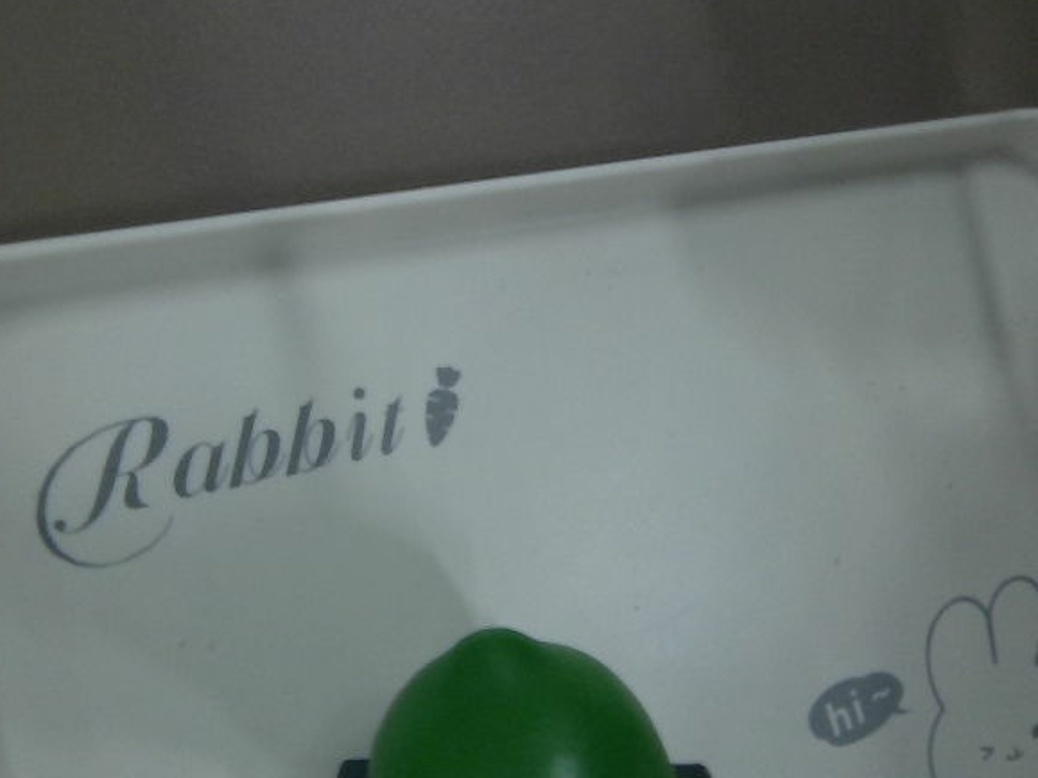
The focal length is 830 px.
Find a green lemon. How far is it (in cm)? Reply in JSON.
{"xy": [510, 705], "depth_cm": 13.2}
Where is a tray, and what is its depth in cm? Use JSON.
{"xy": [685, 418], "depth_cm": 19.8}
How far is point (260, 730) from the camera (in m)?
0.172
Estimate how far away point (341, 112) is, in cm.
17.9
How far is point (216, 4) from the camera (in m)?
0.172
